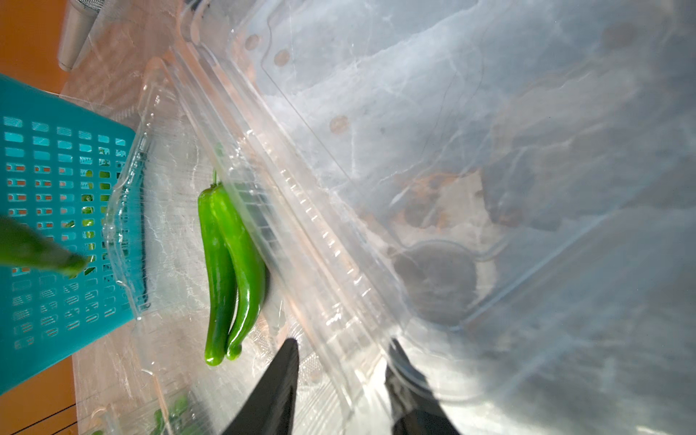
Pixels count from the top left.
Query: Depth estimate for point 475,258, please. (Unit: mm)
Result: about 96 mm
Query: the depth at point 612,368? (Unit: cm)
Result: about 7.7 cm
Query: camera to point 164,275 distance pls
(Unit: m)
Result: about 0.251 m
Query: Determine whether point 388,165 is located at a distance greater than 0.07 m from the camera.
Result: yes
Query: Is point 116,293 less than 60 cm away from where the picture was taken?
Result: yes
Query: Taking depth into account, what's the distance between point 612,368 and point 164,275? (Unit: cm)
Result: about 31.9 cm
